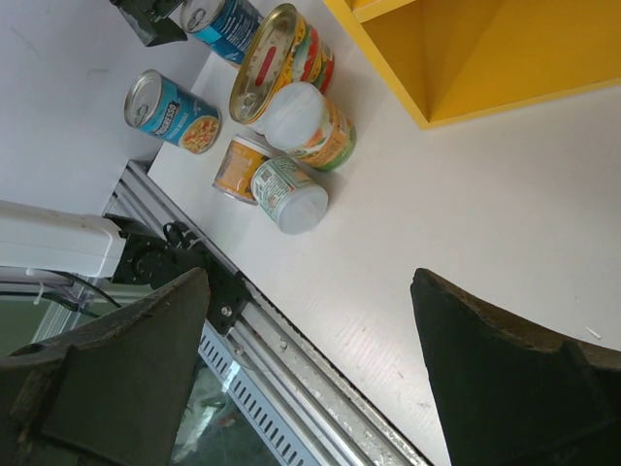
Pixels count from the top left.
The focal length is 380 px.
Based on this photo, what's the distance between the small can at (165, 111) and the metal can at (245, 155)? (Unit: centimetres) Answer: The straight-line distance between the small can at (165, 111) and the metal can at (245, 155) is 15.0 cm.
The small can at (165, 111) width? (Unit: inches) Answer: The small can at (165, 111) is roughly 3.1 in across.
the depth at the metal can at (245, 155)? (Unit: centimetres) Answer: The metal can at (245, 155) appears at a camera distance of 46.6 cm.
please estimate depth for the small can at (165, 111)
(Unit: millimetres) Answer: Looking through the camera, the small can at (165, 111) is about 519 mm away.
